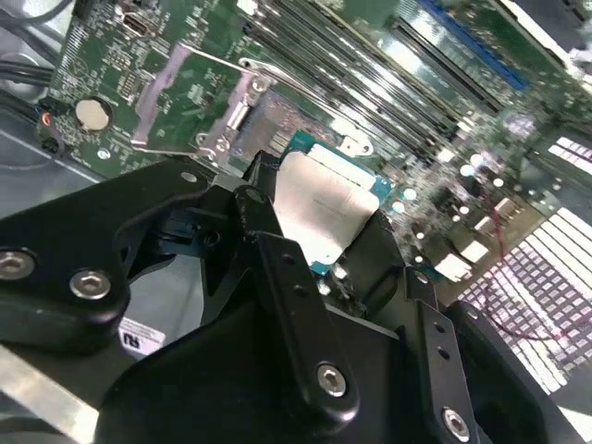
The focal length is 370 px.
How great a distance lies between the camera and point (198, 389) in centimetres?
6.0

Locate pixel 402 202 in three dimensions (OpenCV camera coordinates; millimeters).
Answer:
(81, -13, 274)

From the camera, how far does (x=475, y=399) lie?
9.7 centimetres

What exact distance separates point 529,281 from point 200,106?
239mm

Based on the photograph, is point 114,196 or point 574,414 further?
point 574,414

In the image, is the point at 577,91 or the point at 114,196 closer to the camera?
the point at 114,196

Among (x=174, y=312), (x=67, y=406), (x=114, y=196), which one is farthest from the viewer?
(x=174, y=312)

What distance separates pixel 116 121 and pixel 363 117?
6.47 inches

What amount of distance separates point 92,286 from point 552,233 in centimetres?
26.2

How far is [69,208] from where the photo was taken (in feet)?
0.248

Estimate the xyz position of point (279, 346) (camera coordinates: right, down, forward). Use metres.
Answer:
(-0.003, 0.024, 0.069)

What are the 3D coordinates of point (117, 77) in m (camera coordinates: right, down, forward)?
(-0.111, -0.089, 0.228)

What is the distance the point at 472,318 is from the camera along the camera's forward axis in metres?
0.112

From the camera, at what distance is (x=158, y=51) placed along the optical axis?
0.724ft

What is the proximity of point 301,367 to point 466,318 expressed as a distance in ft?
0.231

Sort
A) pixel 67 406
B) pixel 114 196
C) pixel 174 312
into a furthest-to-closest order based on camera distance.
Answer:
pixel 174 312
pixel 114 196
pixel 67 406

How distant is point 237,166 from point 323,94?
0.076 meters

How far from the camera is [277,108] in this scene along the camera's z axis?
0.769 feet

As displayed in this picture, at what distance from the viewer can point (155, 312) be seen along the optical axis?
20.5cm

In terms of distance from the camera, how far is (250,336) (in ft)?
0.244

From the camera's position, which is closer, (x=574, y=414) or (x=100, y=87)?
(x=574, y=414)

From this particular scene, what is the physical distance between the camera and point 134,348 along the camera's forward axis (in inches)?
7.08

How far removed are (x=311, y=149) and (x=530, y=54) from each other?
0.387 ft
